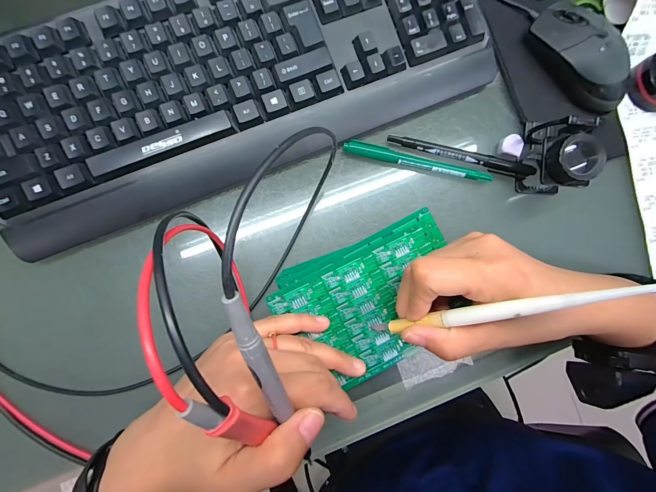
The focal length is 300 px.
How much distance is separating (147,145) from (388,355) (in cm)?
24.4

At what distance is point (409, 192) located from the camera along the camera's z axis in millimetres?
278

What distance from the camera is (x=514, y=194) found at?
0.28 metres

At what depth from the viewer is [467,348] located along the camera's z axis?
17.8 cm

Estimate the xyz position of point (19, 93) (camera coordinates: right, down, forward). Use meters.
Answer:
(-0.228, -0.113, 0.220)

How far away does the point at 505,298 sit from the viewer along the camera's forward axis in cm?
16.4

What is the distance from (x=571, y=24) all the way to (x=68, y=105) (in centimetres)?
43.3

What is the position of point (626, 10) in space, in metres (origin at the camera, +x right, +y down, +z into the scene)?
(0.284, -0.224, 0.282)

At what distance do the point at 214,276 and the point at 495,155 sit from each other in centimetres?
28.7

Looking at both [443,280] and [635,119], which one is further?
[635,119]

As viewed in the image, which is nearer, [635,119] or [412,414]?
[412,414]

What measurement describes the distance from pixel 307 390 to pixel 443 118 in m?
0.27

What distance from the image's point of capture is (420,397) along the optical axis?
0.889ft

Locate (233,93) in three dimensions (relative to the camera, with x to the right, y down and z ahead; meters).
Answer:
(-0.076, -0.121, 0.237)

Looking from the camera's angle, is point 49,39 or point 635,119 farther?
point 635,119

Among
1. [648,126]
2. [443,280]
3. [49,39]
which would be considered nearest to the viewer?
[443,280]

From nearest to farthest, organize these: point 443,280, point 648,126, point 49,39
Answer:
point 443,280
point 49,39
point 648,126

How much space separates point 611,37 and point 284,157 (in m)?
0.31

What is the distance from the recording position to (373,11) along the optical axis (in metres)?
0.25

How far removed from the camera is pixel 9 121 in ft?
0.72

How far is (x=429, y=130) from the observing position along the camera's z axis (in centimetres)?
28.4

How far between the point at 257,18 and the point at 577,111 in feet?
1.03

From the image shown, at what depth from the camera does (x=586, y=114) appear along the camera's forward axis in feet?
0.98
